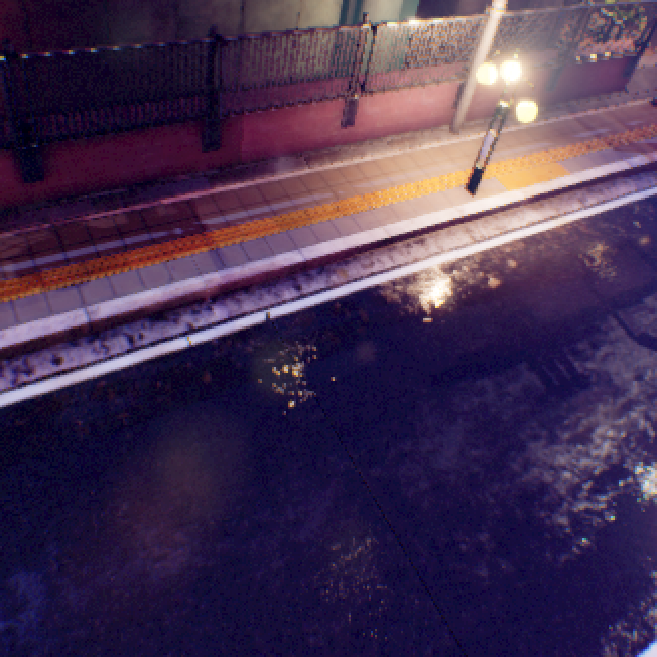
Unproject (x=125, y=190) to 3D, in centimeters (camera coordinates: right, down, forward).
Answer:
(-277, -196, 894)

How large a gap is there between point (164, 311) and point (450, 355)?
3.62 meters

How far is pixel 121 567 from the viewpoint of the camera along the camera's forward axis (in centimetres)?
633

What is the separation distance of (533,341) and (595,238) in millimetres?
2809

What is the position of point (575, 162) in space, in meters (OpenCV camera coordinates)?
(4.55, -3.08, 11.23)

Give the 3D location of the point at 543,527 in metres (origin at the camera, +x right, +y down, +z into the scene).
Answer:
(2.32, 2.07, 7.11)

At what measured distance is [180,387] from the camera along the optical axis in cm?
751

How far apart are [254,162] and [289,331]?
308 cm

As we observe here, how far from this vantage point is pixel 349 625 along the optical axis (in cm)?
629

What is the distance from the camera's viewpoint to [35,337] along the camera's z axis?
7396mm

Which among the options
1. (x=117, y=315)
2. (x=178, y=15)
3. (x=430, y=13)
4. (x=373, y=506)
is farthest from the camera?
(x=178, y=15)

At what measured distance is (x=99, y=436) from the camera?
7045mm

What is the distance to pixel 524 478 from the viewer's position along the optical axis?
743 cm

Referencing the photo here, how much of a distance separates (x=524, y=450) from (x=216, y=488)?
350 centimetres

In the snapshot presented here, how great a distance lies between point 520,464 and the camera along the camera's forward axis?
753cm

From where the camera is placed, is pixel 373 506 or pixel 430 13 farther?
pixel 430 13

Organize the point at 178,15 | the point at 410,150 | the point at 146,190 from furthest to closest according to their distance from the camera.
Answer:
the point at 178,15 > the point at 410,150 > the point at 146,190

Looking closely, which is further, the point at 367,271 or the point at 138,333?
the point at 367,271

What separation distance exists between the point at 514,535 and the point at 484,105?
7684mm

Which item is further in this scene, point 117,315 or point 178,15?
point 178,15

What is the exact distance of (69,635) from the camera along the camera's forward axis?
5.96m

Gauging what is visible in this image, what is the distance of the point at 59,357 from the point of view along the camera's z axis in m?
7.51

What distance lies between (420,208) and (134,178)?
4.19m
